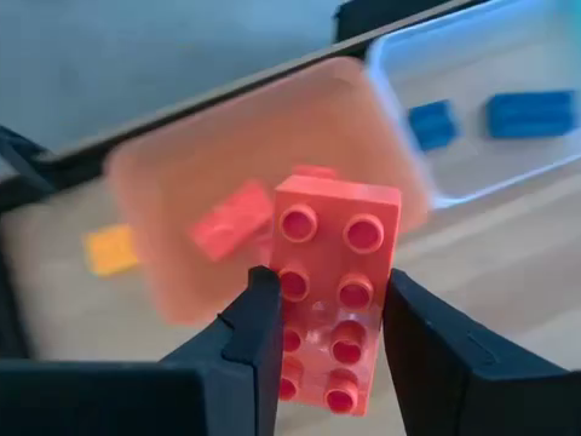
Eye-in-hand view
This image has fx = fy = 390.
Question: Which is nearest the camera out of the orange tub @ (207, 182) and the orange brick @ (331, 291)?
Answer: the orange brick

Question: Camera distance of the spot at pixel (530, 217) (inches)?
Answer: roughly 12.3 inches

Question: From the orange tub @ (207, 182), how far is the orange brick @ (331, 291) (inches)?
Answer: roughly 9.2 inches

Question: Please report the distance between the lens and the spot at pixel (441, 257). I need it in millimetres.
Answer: roughly 308 millimetres

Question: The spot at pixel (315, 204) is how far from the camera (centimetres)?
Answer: roughly 9.7 centimetres

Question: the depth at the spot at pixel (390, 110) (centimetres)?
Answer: roughly 26.7 centimetres

